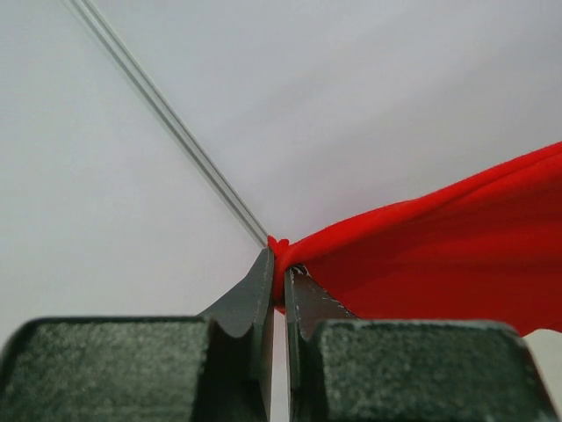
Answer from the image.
Prompt: What depth would a depth sensor at the camera report for point <312, 89> in cm?
Response: 70.2

Prompt: Please determine how far apart point <154, 47> and point <312, 89> are. I need it in cm.
Response: 32.2

Prompt: Tell me if point <153, 235> is farther away than point <154, 47>.
Response: no

Prompt: Ranking point <68, 84> and point <293, 71> by distance from the camera, which comes out farther?
Response: point <293, 71>

